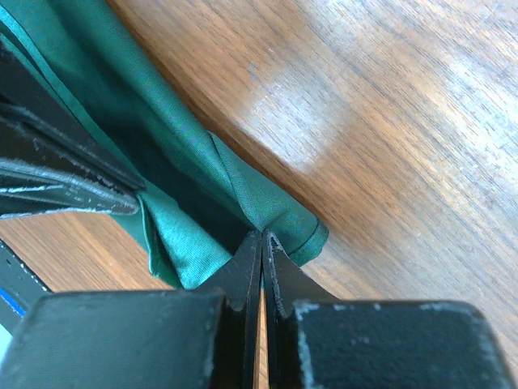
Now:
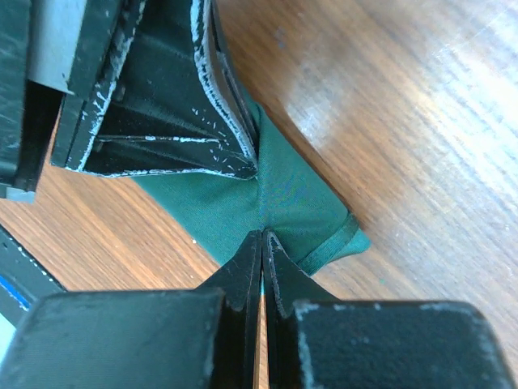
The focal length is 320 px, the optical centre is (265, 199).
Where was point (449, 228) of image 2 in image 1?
[420, 250]
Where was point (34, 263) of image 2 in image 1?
[35, 280]
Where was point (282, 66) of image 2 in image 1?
[255, 97]
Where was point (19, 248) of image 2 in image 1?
[22, 265]
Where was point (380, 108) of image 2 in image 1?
[347, 135]
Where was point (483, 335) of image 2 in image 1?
on the gripper
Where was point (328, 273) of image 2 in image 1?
hidden
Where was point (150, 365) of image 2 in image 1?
on the gripper
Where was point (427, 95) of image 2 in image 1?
[391, 123]
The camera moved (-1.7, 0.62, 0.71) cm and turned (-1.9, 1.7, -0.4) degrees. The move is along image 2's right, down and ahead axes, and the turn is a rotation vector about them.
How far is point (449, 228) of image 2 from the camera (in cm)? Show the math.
Same point in image 1: (420, 250)
Lens distortion: small
With the camera's turn undone = (420, 250) rotated by (1.9, -1.7, 0.4) degrees = (407, 240)
Shift in x = 407 - 449 = -42 px
Pixels from centre = 407 - 265 = 142 px
Depth = (focal length × move right - pixels from centre × move ahead) / shift = (320 × (-1.7) - 142 × 0.71) / (-42) = (-544 - 100.82) / (-42) = -644.82 / (-42) = 15.4 cm
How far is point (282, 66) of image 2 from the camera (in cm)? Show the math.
Same point in image 1: (255, 97)
Lens distortion: small
With the camera's turn undone = (255, 97) rotated by (1.9, -1.7, 0.4) degrees = (246, 85)
Shift in x = 246 - 282 = -36 px
Pixels from centre = 246 - 265 = -19 px
Depth = (focal length × move right - pixels from centre × move ahead) / shift = (320 × (-1.7) - (-19) × 0.71) / (-36) = (-544 - (-13.49)) / (-36) = -530.51 / (-36) = 14.7 cm
